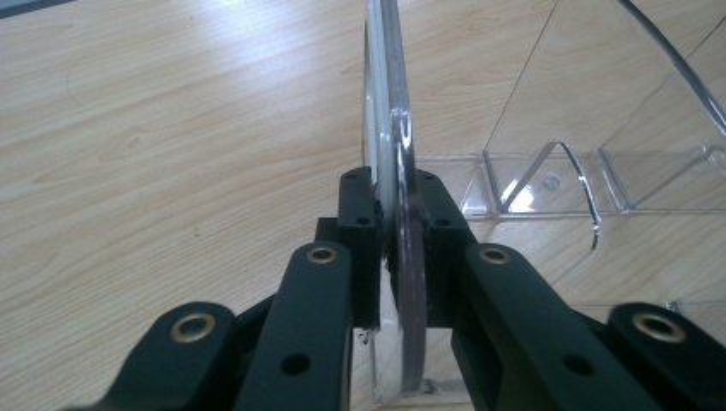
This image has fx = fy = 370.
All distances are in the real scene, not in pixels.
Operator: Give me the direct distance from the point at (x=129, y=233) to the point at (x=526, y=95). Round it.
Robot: I get 11 inches.
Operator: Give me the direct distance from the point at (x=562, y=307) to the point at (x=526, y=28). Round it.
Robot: I get 13 inches.
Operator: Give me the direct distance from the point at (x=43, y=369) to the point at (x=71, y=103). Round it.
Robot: I get 7 inches.
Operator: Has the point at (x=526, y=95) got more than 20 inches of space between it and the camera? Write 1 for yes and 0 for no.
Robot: 0
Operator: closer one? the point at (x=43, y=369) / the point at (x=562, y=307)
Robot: It looks like the point at (x=562, y=307) is nearer.
